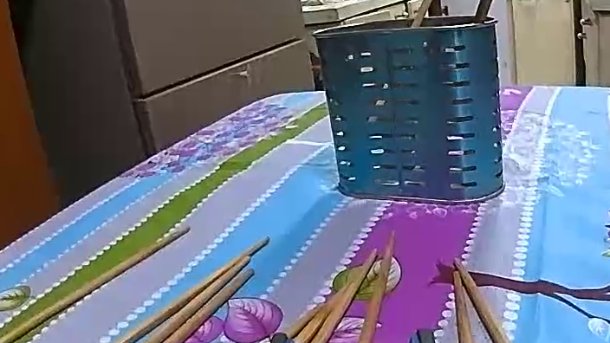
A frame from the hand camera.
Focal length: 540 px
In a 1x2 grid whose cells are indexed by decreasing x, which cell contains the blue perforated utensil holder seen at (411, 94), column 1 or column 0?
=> column 0
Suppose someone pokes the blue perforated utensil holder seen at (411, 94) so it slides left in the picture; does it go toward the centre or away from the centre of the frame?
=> toward the centre
